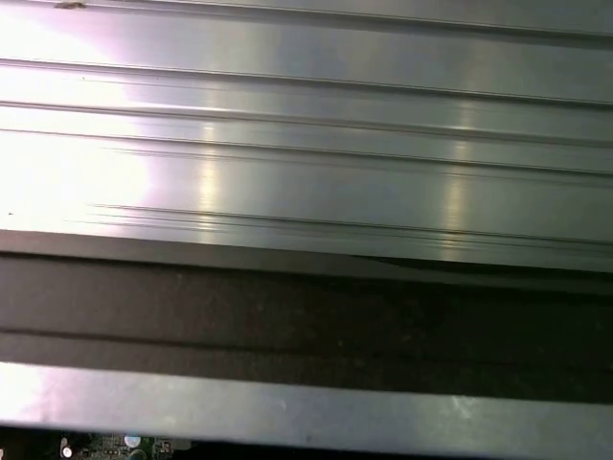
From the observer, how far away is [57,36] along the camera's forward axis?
21.2 centimetres

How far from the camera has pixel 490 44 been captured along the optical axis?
211 mm

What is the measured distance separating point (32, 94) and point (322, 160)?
0.169m

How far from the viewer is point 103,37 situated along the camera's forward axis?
8.38 inches

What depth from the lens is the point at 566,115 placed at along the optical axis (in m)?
0.213

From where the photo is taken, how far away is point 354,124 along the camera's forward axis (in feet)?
0.707

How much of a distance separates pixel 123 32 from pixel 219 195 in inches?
4.21

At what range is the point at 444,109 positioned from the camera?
21.4 centimetres

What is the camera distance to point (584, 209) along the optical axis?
21.1 centimetres

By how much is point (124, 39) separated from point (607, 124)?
0.914 feet

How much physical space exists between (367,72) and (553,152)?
0.114 m

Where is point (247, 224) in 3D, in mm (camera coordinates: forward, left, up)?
(221, 33, 6)

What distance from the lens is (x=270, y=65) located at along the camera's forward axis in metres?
0.214

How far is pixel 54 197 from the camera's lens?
219mm

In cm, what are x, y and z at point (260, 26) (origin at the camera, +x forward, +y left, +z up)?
(21.3, 2.5, 11.8)

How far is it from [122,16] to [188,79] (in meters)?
0.051

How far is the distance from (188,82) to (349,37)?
0.310ft

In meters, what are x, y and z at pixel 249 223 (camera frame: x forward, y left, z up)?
(0.221, 0.032, 0.007)
